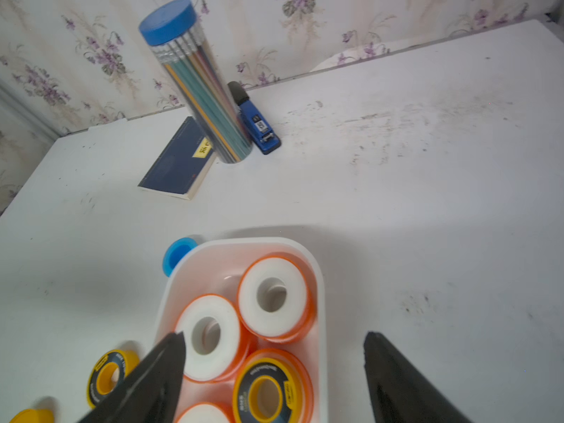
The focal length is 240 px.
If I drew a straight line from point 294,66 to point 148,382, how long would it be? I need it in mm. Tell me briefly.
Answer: Roughly 579 millimetres.
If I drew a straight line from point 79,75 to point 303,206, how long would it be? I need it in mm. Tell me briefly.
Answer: Roughly 649 millimetres.
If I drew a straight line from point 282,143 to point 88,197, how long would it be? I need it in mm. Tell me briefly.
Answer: Roughly 415 millimetres.
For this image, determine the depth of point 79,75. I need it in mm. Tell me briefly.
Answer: That's 553 millimetres.
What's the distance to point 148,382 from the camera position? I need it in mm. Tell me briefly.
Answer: I'd say 69 millimetres.
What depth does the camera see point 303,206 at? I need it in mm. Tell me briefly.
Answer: I'd estimate 332 millimetres.
